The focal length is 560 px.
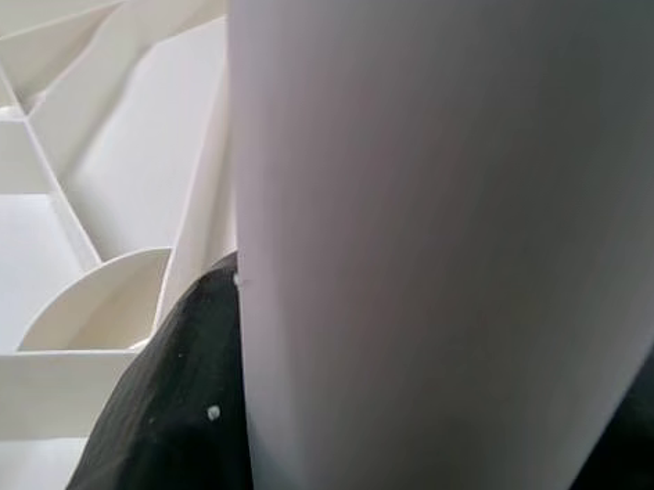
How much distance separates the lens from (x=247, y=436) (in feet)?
0.208

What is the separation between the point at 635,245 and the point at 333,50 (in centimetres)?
3.4

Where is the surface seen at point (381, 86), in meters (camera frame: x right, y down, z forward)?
(0.005, -0.013, 0.046)

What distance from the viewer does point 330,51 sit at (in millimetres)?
47

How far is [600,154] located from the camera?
4.6 centimetres

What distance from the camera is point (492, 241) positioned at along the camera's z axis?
0.051m

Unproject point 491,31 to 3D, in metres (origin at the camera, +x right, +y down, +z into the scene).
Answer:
(0.013, -0.016, 0.041)

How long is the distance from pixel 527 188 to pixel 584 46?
12 mm

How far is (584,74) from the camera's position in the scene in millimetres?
42

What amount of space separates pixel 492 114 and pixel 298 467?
4.1 cm

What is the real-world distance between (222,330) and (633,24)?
5.1 cm

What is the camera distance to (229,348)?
0.064 metres

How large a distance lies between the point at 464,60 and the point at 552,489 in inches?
1.75

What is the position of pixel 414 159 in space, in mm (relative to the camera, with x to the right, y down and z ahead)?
(8, -7, 48)

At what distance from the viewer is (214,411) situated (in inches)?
2.32

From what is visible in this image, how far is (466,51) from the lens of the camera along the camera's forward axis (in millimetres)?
43

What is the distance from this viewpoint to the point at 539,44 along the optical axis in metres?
0.041
